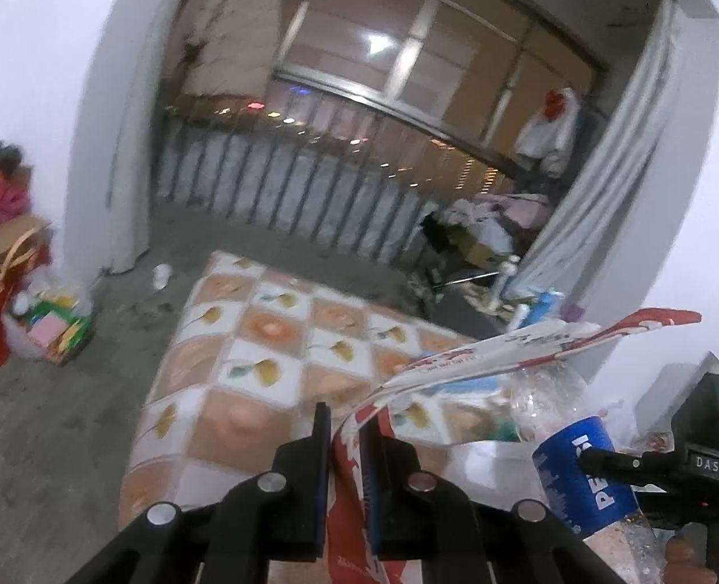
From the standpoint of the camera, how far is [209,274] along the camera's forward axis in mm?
575

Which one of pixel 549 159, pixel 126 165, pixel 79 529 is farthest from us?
pixel 549 159

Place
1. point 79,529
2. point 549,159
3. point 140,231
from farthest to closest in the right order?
point 549,159 → point 140,231 → point 79,529

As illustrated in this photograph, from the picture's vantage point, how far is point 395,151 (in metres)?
2.185

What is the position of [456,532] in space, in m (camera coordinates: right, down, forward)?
(0.021, 0.049, 0.058)

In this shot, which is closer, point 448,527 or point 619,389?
point 448,527

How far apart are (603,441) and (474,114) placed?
8.345 feet

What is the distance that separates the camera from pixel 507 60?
203.8 centimetres

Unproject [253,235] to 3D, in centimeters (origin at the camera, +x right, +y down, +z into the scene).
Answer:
(-64.6, -35.8, 208.5)

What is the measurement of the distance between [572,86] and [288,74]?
82.67 inches

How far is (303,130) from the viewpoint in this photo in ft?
6.768

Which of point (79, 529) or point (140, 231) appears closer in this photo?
point (79, 529)

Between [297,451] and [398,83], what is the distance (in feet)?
8.102

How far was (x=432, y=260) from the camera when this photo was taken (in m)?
2.167

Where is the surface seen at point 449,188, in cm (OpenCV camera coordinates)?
(61.4, -71.0, 228.4)

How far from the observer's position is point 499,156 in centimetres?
226.0

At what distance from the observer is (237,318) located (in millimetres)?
457

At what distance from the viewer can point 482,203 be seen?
1.777 m

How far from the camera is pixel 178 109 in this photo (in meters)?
1.847

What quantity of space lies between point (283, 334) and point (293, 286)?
15.5 cm

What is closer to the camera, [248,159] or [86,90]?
[86,90]

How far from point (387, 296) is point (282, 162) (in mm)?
1083

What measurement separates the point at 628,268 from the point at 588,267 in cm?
24.2
